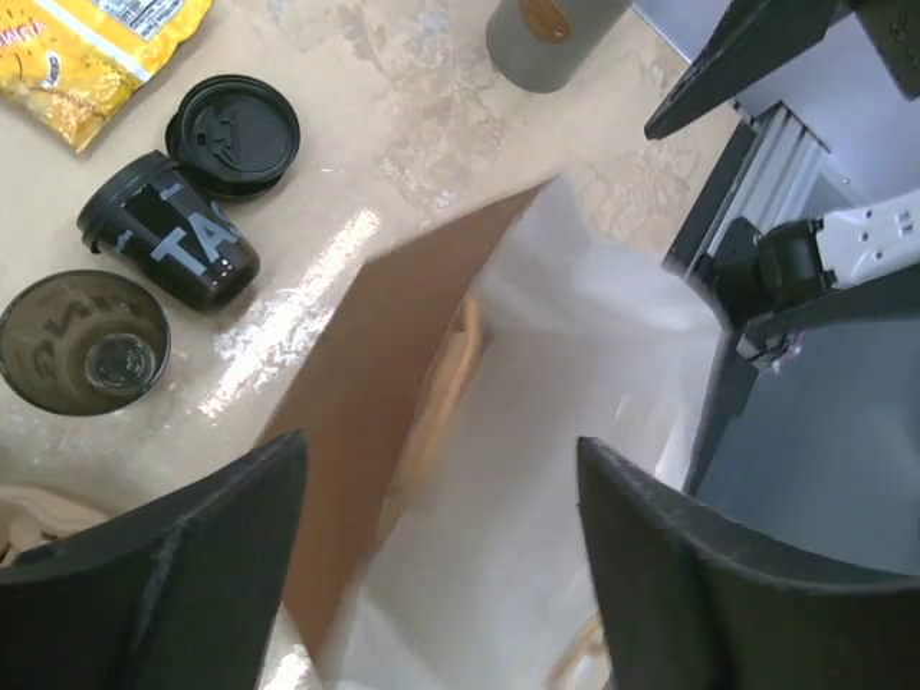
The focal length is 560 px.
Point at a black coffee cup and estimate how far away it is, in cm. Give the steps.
Position in the image: (148, 219)
Edges: (139, 269), (211, 200)
Apparent size = √((211 − 139)² + (269 − 200)²) = 100 px
Physical size ≈ 6.9 cm
Distance from the camera = focal length × physical size ÷ apparent size = 560 × 6.9 ÷ 100 = 38.6 cm
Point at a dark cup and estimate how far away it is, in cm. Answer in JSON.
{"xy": [84, 334], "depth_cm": 39.8}
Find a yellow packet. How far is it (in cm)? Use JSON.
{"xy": [75, 56], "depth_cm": 41.9}
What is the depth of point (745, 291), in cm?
58.6
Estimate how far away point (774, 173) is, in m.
0.699
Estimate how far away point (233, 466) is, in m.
0.112
